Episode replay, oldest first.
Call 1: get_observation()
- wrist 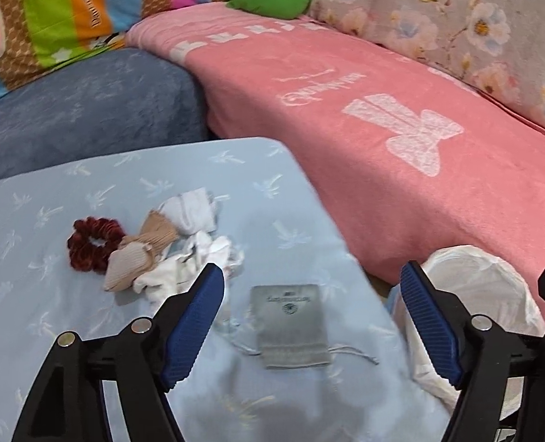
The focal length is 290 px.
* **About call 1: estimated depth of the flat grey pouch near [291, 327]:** 29.2 centimetres.
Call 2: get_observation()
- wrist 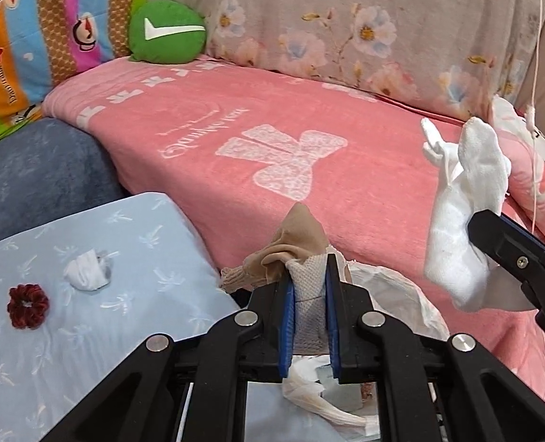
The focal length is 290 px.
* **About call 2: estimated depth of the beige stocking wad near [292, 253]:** 12.6 centimetres.
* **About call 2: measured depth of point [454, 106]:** 77.4 centimetres.
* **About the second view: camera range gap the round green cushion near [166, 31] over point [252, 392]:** 66.7 centimetres.
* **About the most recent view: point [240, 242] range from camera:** 55.3 centimetres.
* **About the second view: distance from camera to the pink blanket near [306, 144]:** 63.7 centimetres.
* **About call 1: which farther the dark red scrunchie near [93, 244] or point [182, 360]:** The dark red scrunchie near [93, 244].
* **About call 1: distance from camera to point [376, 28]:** 86.8 centimetres.
